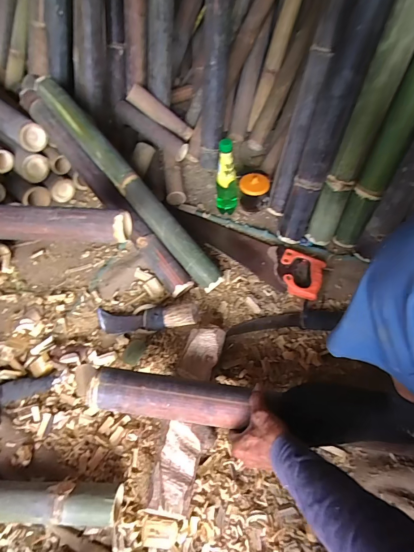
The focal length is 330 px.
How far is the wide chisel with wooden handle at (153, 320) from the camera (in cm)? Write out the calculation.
Edges: (99, 321), (197, 315)
Actual size ~ 21.9 cm
Size in the image = sqrt((197 - 99)**2 + (321 - 315)**2) = 98 px
Distance = focal length * actual size / size in the image = 330 * 21.9 / 98 = 73.7 cm
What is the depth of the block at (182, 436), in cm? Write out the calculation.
Edges: (215, 327), (170, 518)
Actual size ~ 36.7 cm
Size in the image = sqrt((215 - 170)**2 + (518 - 327)**2) = 196 px
Distance = focal length * actual size / size in the image = 330 * 36.7 / 196 = 61.8 cm
